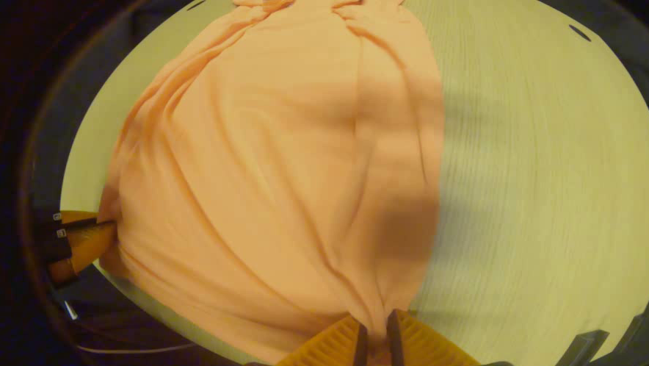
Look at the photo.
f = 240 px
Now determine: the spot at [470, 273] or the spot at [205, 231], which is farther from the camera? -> spot at [205, 231]
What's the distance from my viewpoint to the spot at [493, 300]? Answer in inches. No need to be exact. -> 4
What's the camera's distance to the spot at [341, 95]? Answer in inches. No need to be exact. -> 6
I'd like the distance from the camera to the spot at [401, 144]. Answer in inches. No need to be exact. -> 5
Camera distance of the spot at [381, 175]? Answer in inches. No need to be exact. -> 5
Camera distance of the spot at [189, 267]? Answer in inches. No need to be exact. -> 6
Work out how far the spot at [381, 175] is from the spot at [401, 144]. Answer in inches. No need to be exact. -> 1
